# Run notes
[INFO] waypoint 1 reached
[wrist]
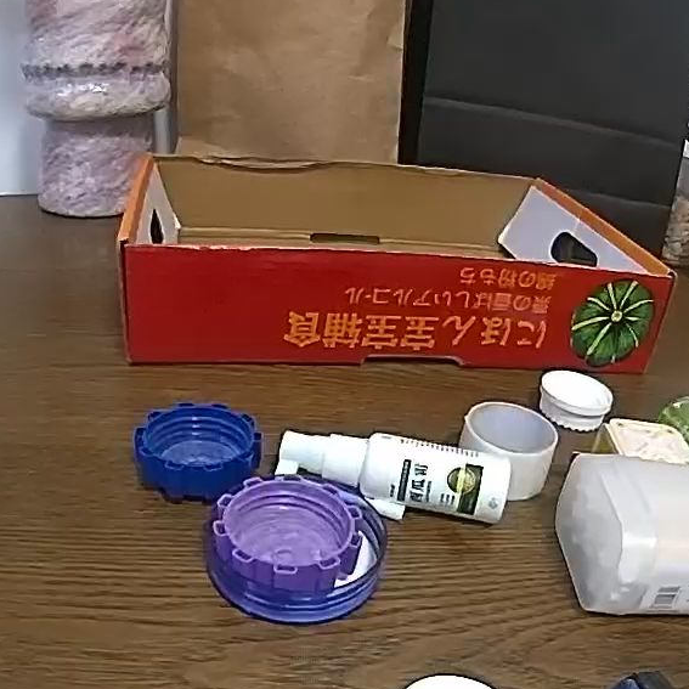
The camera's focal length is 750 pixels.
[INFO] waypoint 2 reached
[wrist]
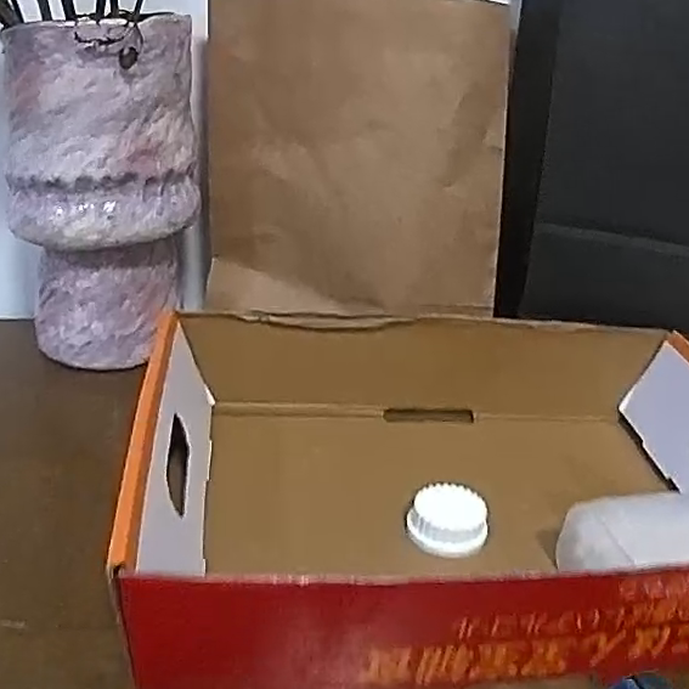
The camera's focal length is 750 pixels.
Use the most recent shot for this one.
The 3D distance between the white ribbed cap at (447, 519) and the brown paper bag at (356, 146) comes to two hundred fifty-five millimetres.
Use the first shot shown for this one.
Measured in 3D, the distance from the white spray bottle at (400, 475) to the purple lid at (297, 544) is fifty-nine millimetres.
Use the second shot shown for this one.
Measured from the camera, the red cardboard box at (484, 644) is two hundred sixty-three millimetres away.
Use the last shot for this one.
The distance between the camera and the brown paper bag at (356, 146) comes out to four hundred fifty-seven millimetres.
